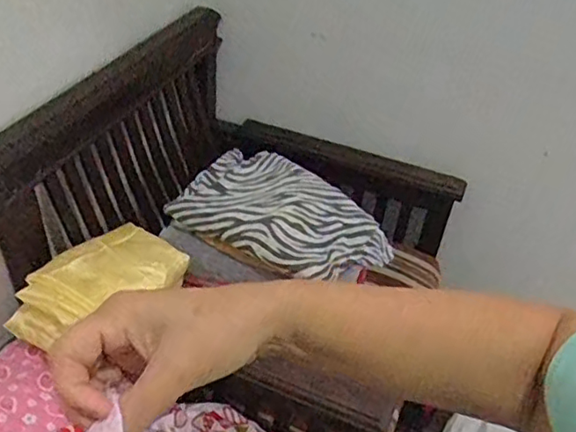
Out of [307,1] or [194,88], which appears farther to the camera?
[194,88]

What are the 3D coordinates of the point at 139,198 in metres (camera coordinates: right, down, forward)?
(-0.282, -0.033, 1.131)

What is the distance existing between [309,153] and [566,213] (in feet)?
1.761

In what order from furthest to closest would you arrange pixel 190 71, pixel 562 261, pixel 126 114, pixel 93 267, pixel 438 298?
pixel 562 261 → pixel 190 71 → pixel 126 114 → pixel 93 267 → pixel 438 298

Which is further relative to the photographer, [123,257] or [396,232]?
[396,232]

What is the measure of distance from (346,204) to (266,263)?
17.2cm

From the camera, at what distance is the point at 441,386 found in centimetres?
35.0

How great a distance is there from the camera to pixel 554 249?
1.306 meters

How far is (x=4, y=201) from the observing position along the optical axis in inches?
33.81

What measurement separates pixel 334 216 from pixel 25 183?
47.6 cm

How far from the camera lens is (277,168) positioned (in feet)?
3.415

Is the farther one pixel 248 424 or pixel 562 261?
pixel 562 261

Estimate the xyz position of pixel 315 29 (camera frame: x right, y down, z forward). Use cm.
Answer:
(5.3, -36.5, 117.2)

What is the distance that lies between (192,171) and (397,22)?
51.5cm

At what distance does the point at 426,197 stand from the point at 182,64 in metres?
0.555

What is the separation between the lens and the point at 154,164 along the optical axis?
45.92 inches

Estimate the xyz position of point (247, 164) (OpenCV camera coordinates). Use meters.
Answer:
(-0.072, -0.092, 1.063)

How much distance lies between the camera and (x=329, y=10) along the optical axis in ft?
3.613

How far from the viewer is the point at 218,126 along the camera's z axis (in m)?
1.309

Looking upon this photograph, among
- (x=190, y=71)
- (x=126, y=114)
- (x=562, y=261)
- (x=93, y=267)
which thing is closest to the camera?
(x=93, y=267)

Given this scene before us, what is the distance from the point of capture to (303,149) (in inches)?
51.39

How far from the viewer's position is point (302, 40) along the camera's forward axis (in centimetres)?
122.6

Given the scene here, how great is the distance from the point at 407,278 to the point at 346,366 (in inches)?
36.04
